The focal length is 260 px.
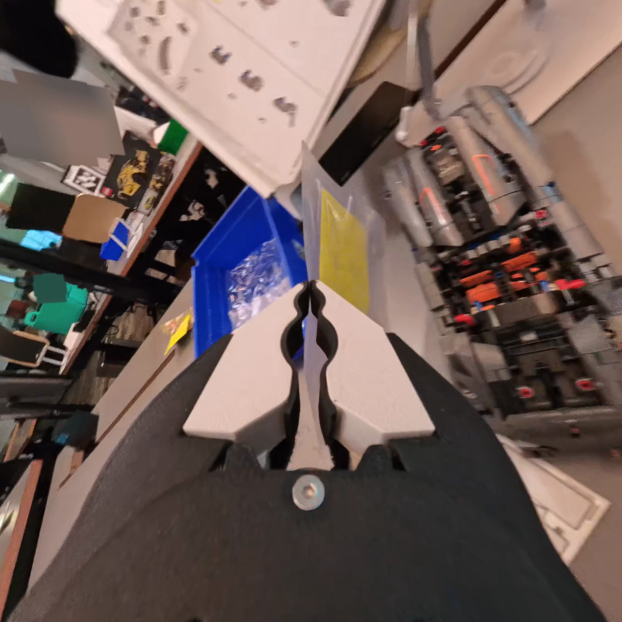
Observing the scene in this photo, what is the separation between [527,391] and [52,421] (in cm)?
519.0

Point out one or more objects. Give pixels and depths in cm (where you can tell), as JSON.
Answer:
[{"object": "clear plastic sheet", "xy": [311, 235]}, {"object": "table", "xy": [404, 303], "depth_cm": 31.2}]

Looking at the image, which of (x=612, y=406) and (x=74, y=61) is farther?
(x=74, y=61)

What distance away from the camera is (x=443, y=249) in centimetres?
24.7

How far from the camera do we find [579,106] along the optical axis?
251 mm

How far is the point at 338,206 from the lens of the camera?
0.18 meters

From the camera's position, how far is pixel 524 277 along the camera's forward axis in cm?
20.7

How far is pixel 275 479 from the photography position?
5.1cm

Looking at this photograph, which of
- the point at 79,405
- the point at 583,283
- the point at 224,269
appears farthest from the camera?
the point at 79,405

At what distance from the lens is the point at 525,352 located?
0.641 feet

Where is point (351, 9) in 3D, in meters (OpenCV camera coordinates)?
(0.030, -0.224, 0.194)

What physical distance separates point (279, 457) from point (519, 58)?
55.5 centimetres

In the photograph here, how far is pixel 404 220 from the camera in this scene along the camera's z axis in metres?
0.26

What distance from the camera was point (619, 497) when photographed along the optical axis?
0.17 metres

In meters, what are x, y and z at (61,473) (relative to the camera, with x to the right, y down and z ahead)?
(-0.981, 0.636, 1.024)

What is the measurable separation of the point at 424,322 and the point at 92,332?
263.3 centimetres

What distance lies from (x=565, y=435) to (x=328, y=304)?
19.5 cm
